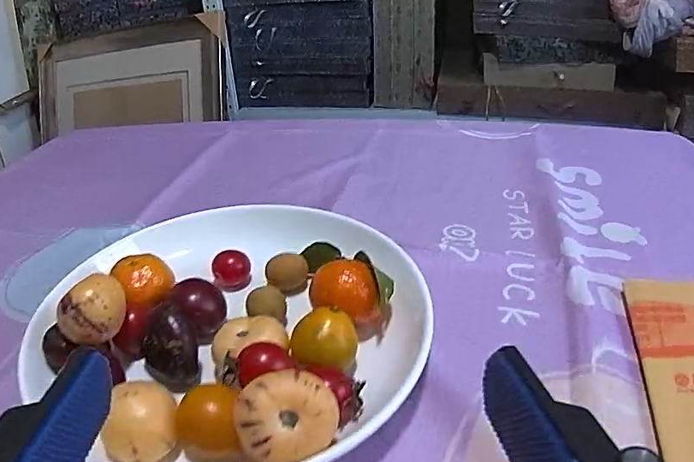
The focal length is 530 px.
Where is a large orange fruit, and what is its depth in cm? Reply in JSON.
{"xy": [344, 283], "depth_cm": 29.9}
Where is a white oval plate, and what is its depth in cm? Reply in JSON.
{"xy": [391, 364], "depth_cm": 28.2}
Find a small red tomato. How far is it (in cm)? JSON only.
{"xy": [229, 263], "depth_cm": 36.6}
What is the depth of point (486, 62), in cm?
119.7
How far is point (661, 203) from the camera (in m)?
0.41
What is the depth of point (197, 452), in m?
0.24
